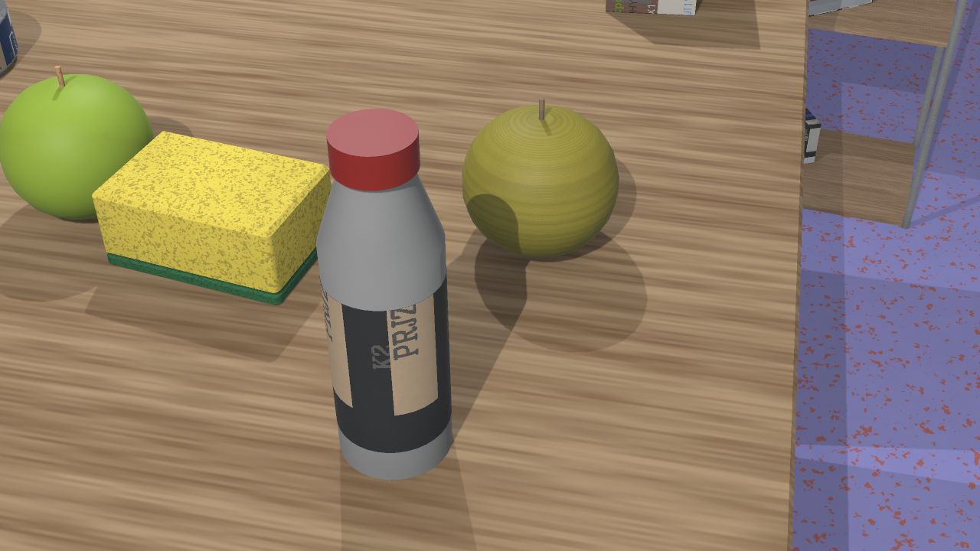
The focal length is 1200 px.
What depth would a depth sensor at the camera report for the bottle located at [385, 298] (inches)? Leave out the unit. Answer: 16.0
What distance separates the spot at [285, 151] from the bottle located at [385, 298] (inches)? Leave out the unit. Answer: 10.4
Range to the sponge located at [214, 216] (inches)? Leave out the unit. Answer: 20.8
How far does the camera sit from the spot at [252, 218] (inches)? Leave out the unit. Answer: 20.7
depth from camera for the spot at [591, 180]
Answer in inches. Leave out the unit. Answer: 21.0
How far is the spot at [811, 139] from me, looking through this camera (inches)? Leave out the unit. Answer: 77.3
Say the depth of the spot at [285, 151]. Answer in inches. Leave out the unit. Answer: 25.5
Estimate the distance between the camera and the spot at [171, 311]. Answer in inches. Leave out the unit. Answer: 21.3
